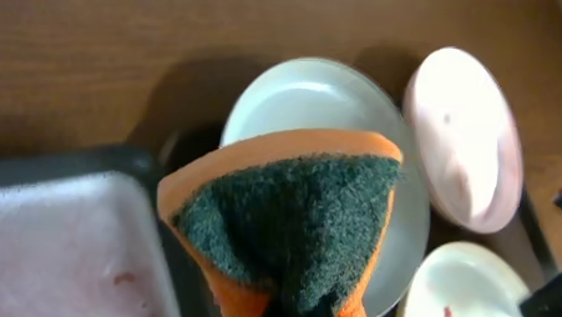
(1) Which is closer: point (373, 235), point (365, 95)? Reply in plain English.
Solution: Point (373, 235) is closer.
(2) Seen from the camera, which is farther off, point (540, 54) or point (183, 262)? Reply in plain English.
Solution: Point (540, 54), by depth.
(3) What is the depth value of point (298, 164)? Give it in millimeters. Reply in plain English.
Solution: I'd estimate 83mm.
